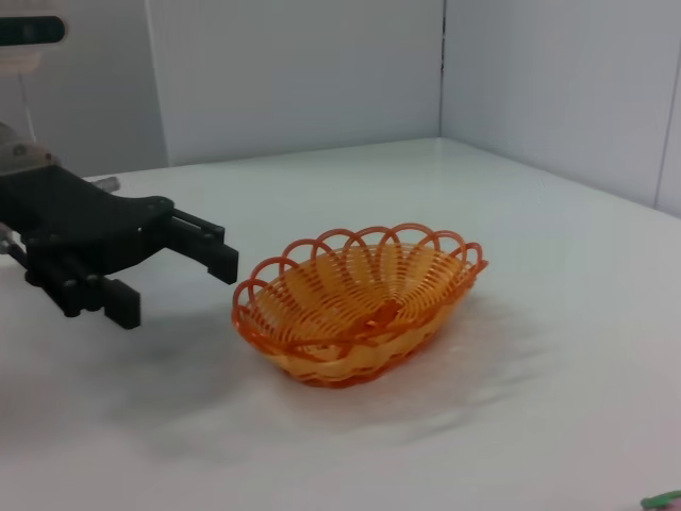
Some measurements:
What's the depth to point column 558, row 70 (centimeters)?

Approximately 72.0 centimeters

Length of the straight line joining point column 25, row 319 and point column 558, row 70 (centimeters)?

Approximately 58.7 centimeters

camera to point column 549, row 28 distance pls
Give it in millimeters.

Approximately 723 millimeters

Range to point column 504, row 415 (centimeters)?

Approximately 32.1 centimeters

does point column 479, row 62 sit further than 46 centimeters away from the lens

Yep

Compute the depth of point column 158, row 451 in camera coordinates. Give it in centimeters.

Approximately 30.5 centimeters

